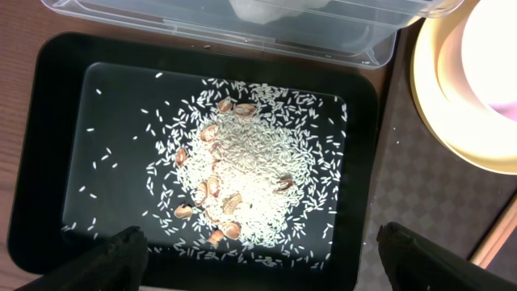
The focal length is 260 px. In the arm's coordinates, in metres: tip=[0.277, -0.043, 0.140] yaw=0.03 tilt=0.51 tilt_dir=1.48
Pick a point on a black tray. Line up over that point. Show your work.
Black tray: pixel (42, 249)
Going straight down, the gripper lands at: (248, 191)
Gap right in the image ~ -0.170 m
Gap up in the image ~ -0.046 m
Image right, in the arm's axes = (cos(yaw), sin(yaw)) = (cos(0.03), sin(0.03)) = (1.000, 0.030)
Image up, in the arm's axes = (-sin(yaw), cos(yaw)) = (-0.030, 1.000)
Move = gap right * image right + gap up * image up = -0.170 * (1.000, 0.030) + (-0.046) * (-0.030, 1.000) = (-0.169, -0.051) m
Goal = tip + move = (0.277, -0.043) + (-0.169, -0.051) = (0.108, -0.094) m
Length of the move = sqrt((-0.169)**2 + (-0.051)**2) = 0.177 m
Lined up before moving (within 0.02 m)? 0.177 >= 0.02, so no
